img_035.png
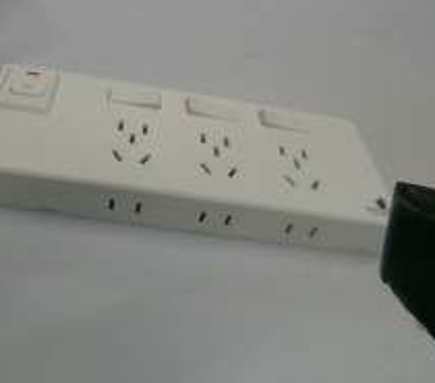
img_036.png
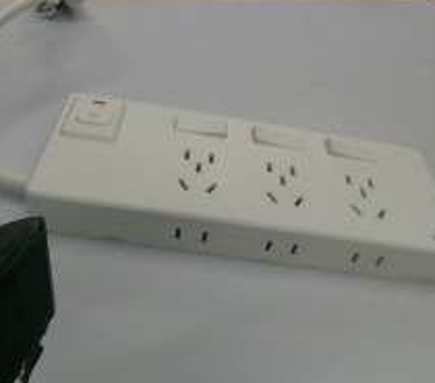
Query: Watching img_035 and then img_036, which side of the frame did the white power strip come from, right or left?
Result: left
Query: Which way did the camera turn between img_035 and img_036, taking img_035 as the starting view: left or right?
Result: left
